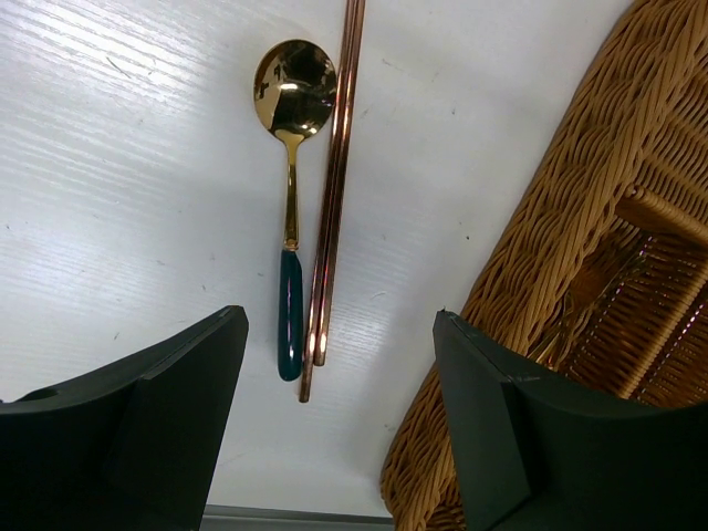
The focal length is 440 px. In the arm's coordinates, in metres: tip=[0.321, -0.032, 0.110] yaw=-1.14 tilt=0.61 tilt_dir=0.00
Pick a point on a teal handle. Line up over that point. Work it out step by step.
Teal handle: at (291, 326)
Spot straight below the gripper: (294, 246)
Offset right in the image ≈ -0.004 m
Offset up in the image ≈ -0.047 m
Image right, in the arm's axes = (cos(yaw), sin(yaw)) = (cos(-1.14), sin(-1.14)) = (0.418, -0.909)
Image up, in the arm's axes = (-sin(yaw), cos(yaw)) = (0.909, 0.418)
Move = offset right × image right + offset up × image up = -0.004 × (0.418, -0.909) + (-0.047) × (0.909, 0.418) = (-0.044, -0.016) m
Goal = tip + move = (0.321, -0.032) + (-0.044, -0.016) = (0.277, -0.048) m
Distance to move = √((-0.044)² + (-0.016)²) = 0.047 m
Lined up before the move (within 0.02 m)? 0.047 ≥ 0.02, so no
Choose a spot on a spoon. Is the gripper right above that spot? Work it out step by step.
Spoon: at (295, 76)
Spot straight below the gripper: (294, 246)
Offset right in the image ≈ -0.001 m
Offset up in the image ≈ 0.082 m
Image right, in the arm's axes = (cos(yaw), sin(yaw)) = (cos(-1.14), sin(-1.14)) = (0.418, -0.909)
Image up, in the arm's axes = (-sin(yaw), cos(yaw)) = (0.909, 0.418)
Move = offset right × image right + offset up × image up = -0.001 × (0.418, -0.909) + 0.082 × (0.909, 0.418) = (0.074, 0.035) m
Goal = tip + move = (0.321, -0.032) + (0.074, 0.035) = (0.395, 0.003) m
Distance to move = √(0.074² + 0.035²) = 0.082 m
Lined up (within 0.02 m)? 0.082 ≥ 0.02, so no
